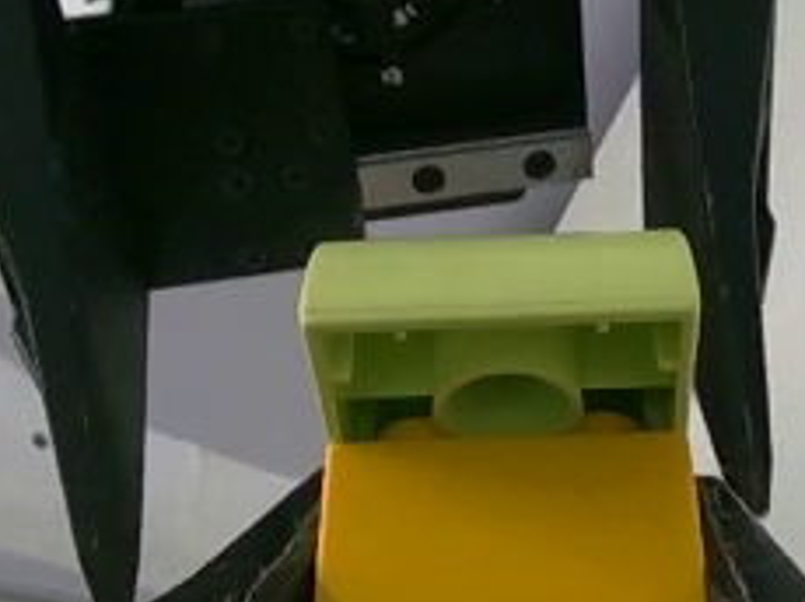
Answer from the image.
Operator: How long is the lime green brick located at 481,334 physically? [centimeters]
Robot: Roughly 3.3 cm.
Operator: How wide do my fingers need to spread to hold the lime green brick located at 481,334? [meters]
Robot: Roughly 0.018 m.
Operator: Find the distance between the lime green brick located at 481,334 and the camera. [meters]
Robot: Roughly 0.117 m.
